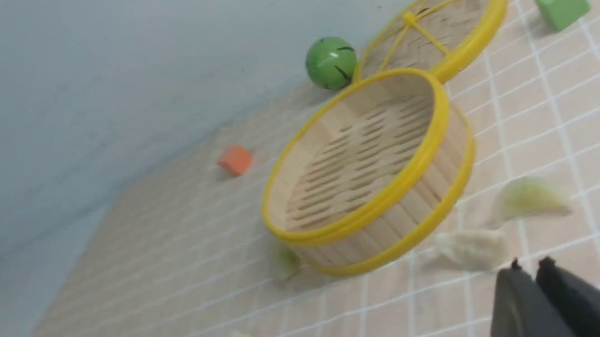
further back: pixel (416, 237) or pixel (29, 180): Pixel (29, 180).
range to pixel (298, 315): 492 mm.
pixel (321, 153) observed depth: 610 mm.
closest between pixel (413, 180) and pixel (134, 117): Pixel (413, 180).
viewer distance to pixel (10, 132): 1081 mm.
